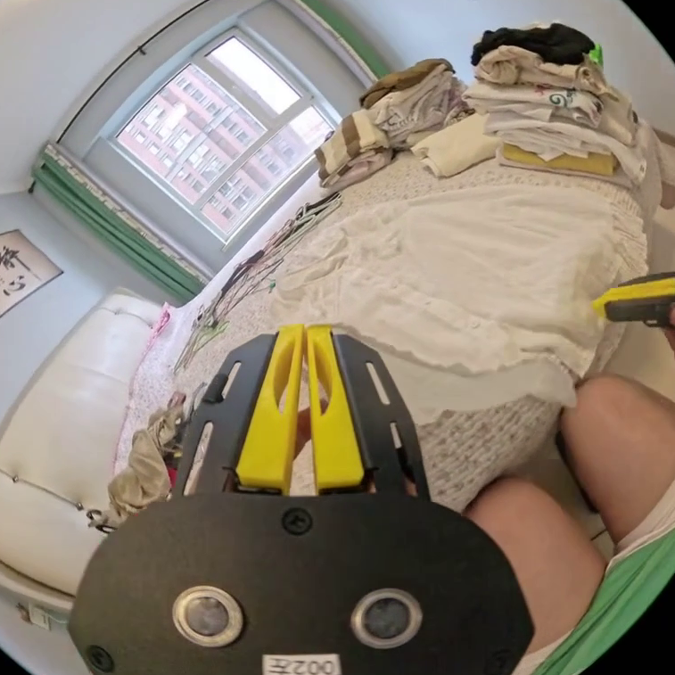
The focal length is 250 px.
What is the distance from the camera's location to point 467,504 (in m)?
0.251

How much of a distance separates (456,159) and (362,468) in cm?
69.0

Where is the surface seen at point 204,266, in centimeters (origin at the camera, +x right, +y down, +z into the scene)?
(-119.0, -64.2, 200.9)

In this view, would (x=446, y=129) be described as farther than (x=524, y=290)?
Yes

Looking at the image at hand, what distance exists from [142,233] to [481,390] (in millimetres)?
2395

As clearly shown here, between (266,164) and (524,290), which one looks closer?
(524,290)

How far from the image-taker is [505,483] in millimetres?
247

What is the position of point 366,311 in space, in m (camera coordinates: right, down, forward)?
(0.051, -0.045, 0.443)

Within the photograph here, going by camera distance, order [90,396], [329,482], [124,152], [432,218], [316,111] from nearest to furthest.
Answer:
[329,482] < [432,218] < [90,396] < [124,152] < [316,111]

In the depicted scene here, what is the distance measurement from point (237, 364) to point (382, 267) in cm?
45.5

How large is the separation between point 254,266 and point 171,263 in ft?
4.314

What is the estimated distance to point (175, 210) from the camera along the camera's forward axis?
5.833ft

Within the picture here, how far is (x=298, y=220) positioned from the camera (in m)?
1.011

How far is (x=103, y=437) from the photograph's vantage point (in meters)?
0.629

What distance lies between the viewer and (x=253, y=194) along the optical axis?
2.108 m

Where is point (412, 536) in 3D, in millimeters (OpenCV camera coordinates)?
(18, 45, 46)

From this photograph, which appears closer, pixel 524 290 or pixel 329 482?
pixel 329 482

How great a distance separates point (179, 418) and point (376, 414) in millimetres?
729

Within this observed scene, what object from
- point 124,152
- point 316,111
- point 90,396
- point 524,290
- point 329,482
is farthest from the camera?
point 316,111

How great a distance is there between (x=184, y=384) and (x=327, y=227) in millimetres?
808

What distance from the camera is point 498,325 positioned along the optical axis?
0.287 meters

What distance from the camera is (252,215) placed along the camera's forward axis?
2.040m

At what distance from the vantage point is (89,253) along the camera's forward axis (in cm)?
139.8
